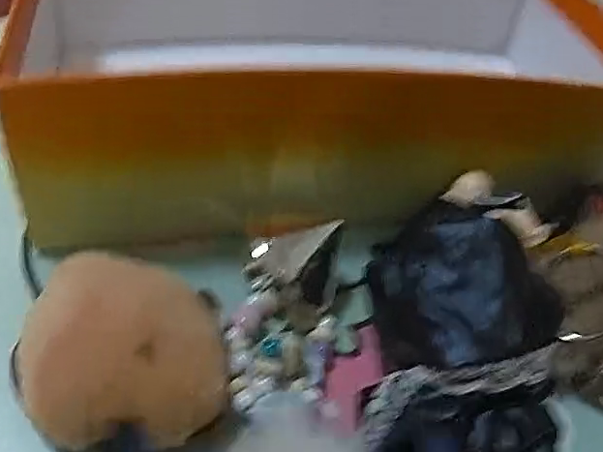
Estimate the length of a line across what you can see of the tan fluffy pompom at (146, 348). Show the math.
Actual size ≈ 5.3 cm
Edges: (13, 359), (224, 342)
Size in pixels = √((224 - 13)² + (359 - 342)²) = 212 px
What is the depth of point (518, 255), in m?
0.148
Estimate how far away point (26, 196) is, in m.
0.163
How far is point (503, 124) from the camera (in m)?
0.179
